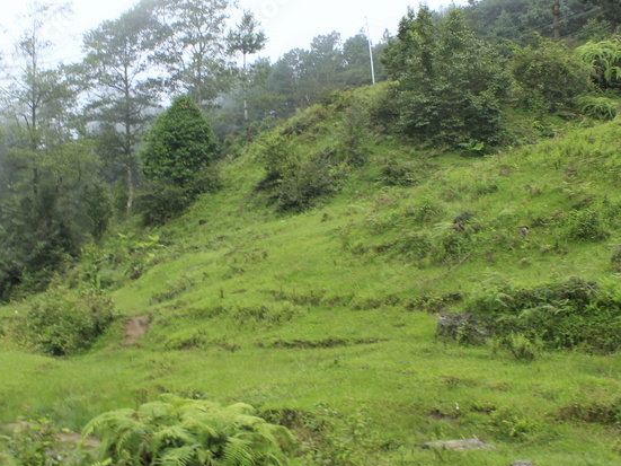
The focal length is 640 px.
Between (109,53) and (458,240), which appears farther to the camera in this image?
(109,53)

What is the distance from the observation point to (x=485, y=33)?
4133 centimetres

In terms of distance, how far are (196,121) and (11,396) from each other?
22.5m

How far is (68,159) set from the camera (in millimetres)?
31620

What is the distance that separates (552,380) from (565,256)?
4382 millimetres

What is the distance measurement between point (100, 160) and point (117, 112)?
17.9ft

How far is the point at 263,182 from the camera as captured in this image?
89.0 ft

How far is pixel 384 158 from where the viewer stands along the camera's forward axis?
24.5m

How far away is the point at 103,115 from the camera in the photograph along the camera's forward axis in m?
38.5

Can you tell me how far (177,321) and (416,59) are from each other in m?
15.6

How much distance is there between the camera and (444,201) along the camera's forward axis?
16525 mm

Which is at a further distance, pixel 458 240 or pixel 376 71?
pixel 376 71

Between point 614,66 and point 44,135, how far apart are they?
2685 centimetres

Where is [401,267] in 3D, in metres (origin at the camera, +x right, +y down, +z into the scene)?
(2.03, 0.79, 14.18)

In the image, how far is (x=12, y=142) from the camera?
35423mm

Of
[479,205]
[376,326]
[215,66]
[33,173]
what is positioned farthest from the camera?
[215,66]

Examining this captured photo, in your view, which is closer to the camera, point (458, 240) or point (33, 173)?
point (458, 240)

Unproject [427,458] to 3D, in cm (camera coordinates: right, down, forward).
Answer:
(135, 261, 724)

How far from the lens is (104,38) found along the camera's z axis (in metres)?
37.4

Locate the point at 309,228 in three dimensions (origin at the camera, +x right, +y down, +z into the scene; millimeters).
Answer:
(-41, -124, 19757)

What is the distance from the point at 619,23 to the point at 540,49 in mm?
10898

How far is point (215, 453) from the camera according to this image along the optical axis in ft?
19.4

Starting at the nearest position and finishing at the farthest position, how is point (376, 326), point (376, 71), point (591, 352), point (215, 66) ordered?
point (591, 352) → point (376, 326) → point (215, 66) → point (376, 71)
